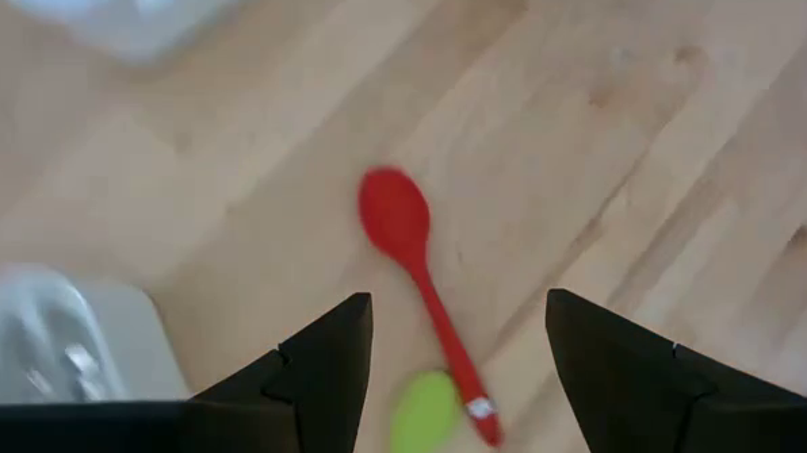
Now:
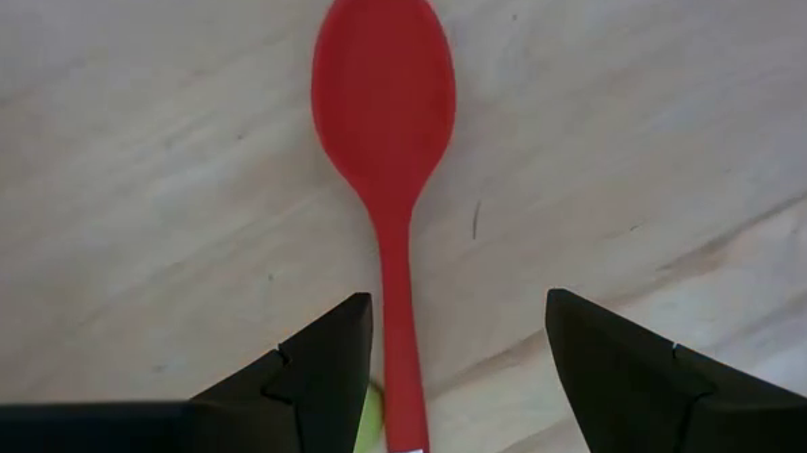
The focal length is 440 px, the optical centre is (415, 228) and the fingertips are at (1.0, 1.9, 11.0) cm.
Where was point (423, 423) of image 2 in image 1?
[479, 385]
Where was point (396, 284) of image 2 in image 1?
[432, 301]
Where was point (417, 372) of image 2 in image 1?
[465, 354]
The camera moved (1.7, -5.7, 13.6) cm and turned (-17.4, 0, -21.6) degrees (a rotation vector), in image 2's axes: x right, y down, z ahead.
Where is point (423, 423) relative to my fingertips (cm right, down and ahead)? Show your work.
In image 1: (479, 385)
Lens distortion: small
With the camera's turn undone = (479, 385) rotated by (17.4, 0, 21.6) degrees = (441, 260)
Disparity in y = 260 - 423 = -163 px
Pixels from centre = 260 - 228 = 32 px
Depth = (focal length * move down - pixels from centre * move ahead) / disparity = (440 * (-5.7) - 32 * 13.6) / (-163) = (-2508 - 435.2) / (-163) = -2943.2 / (-163) = 18.1 cm
Right of the camera = (x - centre x) * depth / focal length = (423 - 415) * 18.1 / 440 = 0.3 cm
Down from the camera = (y - centre y) * depth / focal length = (423 - 228) * 18.1 / 440 = 8.0 cm
From the fingertips = (right, down, depth) - fingertips = (0.3, 8.0, 18.1) - (1.0, 1.9, 11.0) = (-0.7, 6.1, 7.1) cm
Between the fingers? no
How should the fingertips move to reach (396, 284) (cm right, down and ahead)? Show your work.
In image 1: (432, 301)
Lens distortion: small
With the camera's turn undone = (432, 301) rotated by (17.4, 0, 21.6) degrees = (429, 171)
Disparity in y = 171 - 284 = -113 px
Pixels from centre = 171 - 228 = -57 px
Depth = (focal length * move down - pixels from centre * move ahead) / disparity = (440 * (-5.7) - (-57) * 13.6) / (-113) = (-2508 - (-775.2)) / (-113) = -1732.8 / (-113) = 15.3 cm
Right of the camera = (x - centre x) * depth / focal length = (396 - 415) * 15.3 / 440 = -0.7 cm
Down from the camera = (y - centre y) * depth / focal length = (284 - 228) * 15.3 / 440 = 1.9 cm
From the fingertips = (right, down, depth) - fingertips = (-0.7, 1.9, 15.3) - (1.0, 1.9, 11.0) = (-1.7, 0.0, 4.3) cm
Between the fingers? no
